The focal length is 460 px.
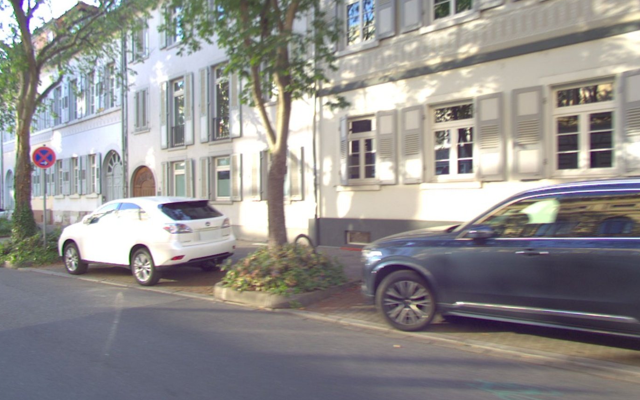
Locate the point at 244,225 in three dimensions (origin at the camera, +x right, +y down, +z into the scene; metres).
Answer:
(-2.43, 0.80, 14.92)

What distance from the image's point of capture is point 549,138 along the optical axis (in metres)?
8.96

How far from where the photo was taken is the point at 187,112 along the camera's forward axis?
56.1ft

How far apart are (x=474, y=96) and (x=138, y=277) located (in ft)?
25.6

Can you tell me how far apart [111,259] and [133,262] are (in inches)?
37.4

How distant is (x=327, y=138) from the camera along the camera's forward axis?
12702 mm

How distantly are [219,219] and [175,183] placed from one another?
9.43m

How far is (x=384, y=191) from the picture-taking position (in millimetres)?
11455

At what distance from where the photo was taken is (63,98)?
25405mm

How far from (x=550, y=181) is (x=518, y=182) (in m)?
0.56

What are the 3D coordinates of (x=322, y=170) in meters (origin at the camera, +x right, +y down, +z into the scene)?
(0.07, -0.79, 12.80)

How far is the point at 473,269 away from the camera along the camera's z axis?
5.18 meters

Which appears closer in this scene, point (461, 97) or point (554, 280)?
point (554, 280)

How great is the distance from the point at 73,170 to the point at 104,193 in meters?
4.08

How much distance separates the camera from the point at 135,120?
65.1 ft

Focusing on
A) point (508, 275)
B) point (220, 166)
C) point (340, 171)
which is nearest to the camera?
point (508, 275)

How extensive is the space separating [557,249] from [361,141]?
771 cm

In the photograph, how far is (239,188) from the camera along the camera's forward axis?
1514cm

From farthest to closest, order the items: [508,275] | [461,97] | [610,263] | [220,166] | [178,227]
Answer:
1. [220,166]
2. [461,97]
3. [178,227]
4. [508,275]
5. [610,263]

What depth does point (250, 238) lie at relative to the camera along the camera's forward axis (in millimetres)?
14770

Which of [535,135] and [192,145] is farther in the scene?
[192,145]

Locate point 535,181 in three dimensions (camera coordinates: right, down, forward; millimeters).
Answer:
(4161, -341, 9068)

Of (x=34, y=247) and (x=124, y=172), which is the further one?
(x=124, y=172)
